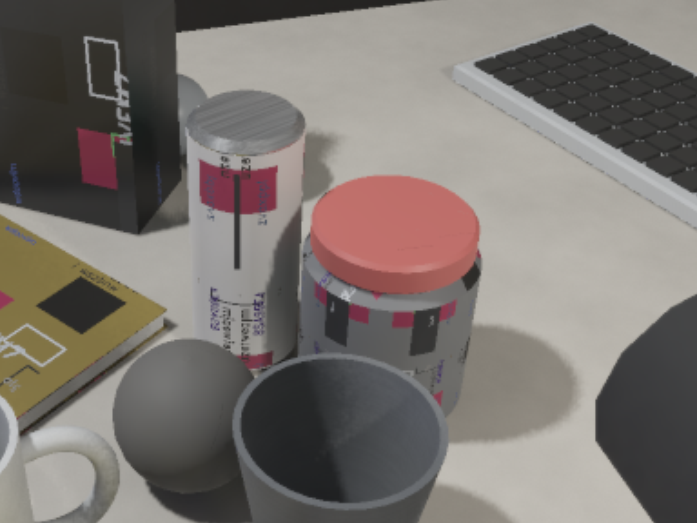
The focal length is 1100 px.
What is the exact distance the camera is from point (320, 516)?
1.285 feet

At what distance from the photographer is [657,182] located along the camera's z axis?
68.3cm

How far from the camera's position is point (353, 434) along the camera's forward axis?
0.465m

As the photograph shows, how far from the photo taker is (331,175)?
697 millimetres

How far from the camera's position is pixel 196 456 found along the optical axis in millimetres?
448

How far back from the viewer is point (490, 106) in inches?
30.52

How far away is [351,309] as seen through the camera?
47.4 centimetres

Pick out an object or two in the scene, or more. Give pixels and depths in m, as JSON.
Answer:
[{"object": "jar", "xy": [392, 278], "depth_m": 0.462}, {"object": "ball", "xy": [180, 414], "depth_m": 0.445}]

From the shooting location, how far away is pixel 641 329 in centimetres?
59.7
